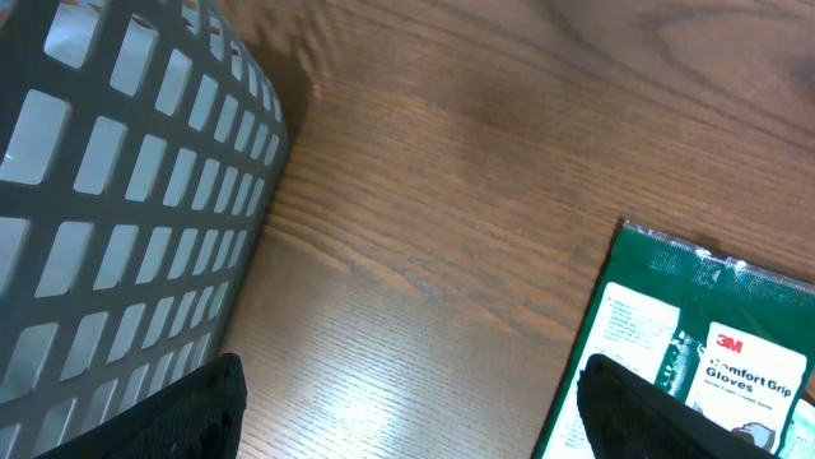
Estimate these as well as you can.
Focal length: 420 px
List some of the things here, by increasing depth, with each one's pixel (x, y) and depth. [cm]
1. gray plastic basket: [144, 145]; 15.6 cm
2. green glove package: [730, 339]; 27.4 cm

